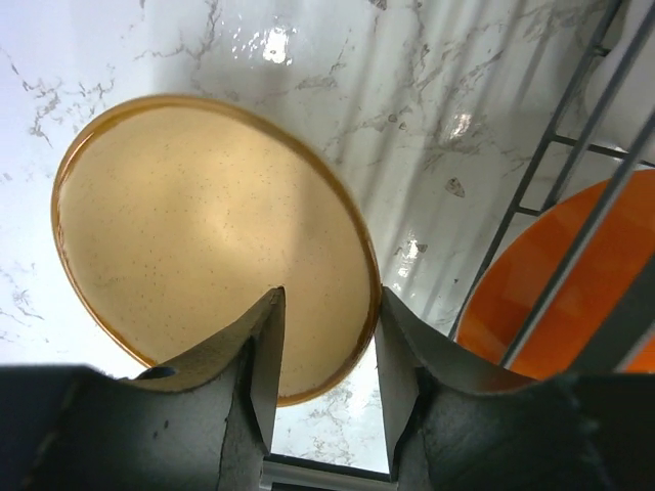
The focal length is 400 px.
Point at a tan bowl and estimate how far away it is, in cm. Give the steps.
Position in the image: (191, 209)
Endpoints: (52, 196), (380, 290)
Span in pixels = √((380 − 52)² + (290 − 196)²) = 341 px
True span ≈ 12.5 cm
Distance = focal length × true span / span in pixels = 400 × 12.5 / 341 = 14.7 cm
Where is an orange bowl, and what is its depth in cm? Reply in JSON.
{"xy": [621, 246], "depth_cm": 11.6}
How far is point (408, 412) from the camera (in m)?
0.081
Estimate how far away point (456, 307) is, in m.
0.215
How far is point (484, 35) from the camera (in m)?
0.152
